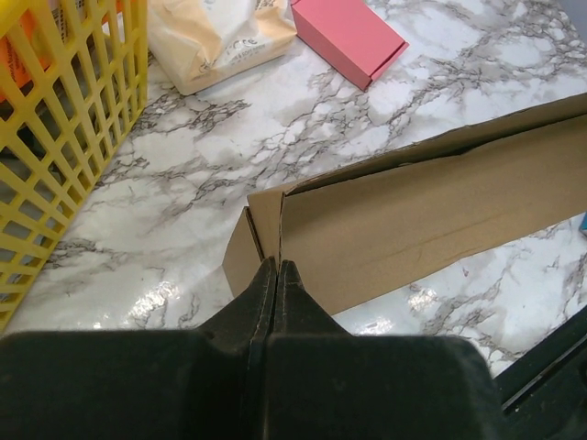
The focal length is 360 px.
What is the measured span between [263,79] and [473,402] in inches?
16.12

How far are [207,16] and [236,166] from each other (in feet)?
0.45

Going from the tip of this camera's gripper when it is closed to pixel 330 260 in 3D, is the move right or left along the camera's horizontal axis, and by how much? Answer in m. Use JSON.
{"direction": "right", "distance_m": 0.025}

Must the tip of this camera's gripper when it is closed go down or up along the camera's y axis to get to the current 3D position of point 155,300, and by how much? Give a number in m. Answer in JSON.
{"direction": "down", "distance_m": 0.048}

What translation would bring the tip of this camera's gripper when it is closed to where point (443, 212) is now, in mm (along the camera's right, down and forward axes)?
(91, -26, 56)

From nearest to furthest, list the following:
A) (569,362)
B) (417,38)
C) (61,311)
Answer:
1. (61,311)
2. (569,362)
3. (417,38)

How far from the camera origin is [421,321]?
1.219 feet

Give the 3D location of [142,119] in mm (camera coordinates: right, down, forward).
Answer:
(-151, -103, 351)

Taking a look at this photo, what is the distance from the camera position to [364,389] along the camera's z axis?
0.100ft

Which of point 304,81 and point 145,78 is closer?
point 145,78

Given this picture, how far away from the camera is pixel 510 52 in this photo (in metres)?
0.51

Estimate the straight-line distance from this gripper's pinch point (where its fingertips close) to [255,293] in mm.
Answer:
45

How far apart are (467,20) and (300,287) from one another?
1.822ft

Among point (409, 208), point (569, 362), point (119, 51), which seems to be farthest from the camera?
point (569, 362)

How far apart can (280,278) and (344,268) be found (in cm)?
7.9

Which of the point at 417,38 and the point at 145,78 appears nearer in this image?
the point at 145,78

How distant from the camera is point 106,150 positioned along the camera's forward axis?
0.992 ft

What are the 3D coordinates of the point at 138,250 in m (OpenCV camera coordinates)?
(-0.141, 0.024, 0.320)

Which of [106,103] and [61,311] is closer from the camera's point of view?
[106,103]

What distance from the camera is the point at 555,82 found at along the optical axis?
1.700 ft

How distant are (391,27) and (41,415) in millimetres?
533

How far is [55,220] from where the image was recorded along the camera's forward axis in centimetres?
27.4

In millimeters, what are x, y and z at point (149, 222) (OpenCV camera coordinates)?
(-135, -2, 329)

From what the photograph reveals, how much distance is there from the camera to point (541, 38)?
53.5 cm

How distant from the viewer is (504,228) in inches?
8.29

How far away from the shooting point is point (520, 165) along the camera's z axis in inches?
8.61

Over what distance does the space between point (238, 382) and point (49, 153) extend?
0.719 ft
